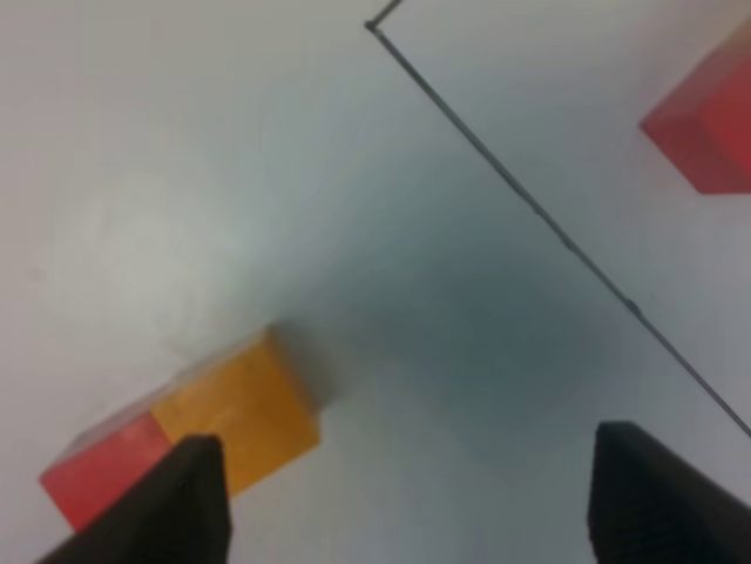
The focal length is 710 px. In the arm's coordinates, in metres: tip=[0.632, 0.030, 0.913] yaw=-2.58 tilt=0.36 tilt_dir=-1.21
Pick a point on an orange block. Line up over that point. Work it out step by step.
Orange block: pixel (239, 417)
Where the gripper would land: (341, 345)
Offset right in the image ≈ -0.034 m
Offset up in the image ≈ -0.019 m
Image right, in the arm's axes = (cos(yaw), sin(yaw)) = (cos(-2.58), sin(-2.58)) = (-0.846, -0.533)
Image up, in the arm's axes = (-sin(yaw), cos(yaw)) = (0.533, -0.846)
Move = offset right * image right + offset up * image up = -0.034 * (-0.846, -0.533) + (-0.019) * (0.533, -0.846) = (0.019, 0.034) m
New position = tip + move = (0.632, 0.030) + (0.019, 0.034) = (0.651, 0.064) m
Distance to move = sqrt(0.019^2 + 0.034^2) = 0.039 m
Lined up before the move (within 0.02 m)? 0.039 >= 0.02, so no
